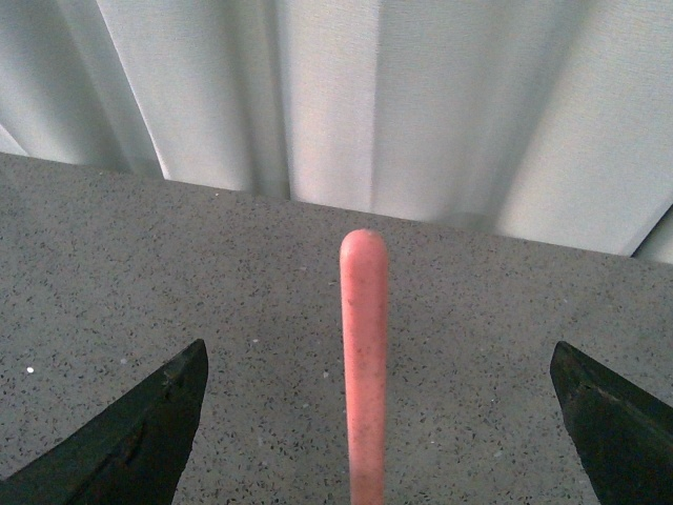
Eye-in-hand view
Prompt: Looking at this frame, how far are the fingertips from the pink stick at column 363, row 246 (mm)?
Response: 44

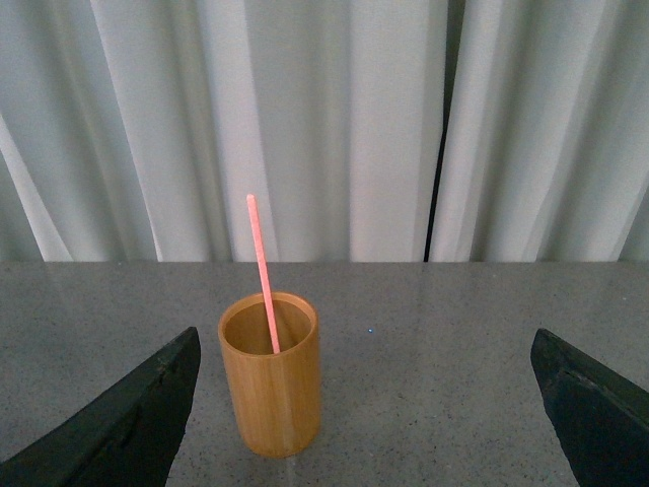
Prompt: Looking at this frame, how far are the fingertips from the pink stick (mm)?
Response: 264

